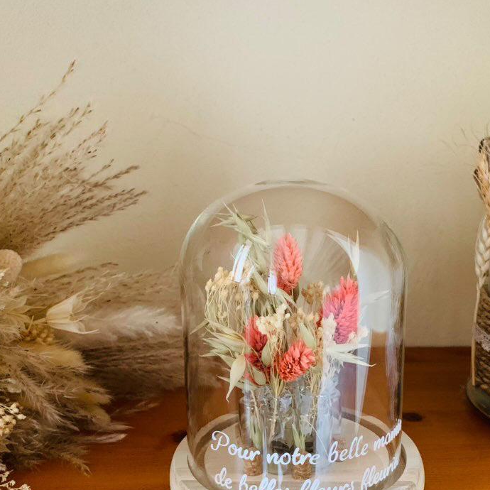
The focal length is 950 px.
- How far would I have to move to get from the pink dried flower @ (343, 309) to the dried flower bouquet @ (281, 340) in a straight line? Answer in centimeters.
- 3.2 cm
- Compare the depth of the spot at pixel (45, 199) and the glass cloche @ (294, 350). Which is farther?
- The spot at pixel (45, 199)
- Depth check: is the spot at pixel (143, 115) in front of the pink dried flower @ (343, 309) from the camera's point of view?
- No
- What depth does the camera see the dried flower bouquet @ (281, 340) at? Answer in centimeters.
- 43.5 cm
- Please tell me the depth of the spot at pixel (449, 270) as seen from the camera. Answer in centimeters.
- 63.9 cm
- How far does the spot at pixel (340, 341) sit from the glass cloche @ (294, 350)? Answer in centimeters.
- 2.6 cm
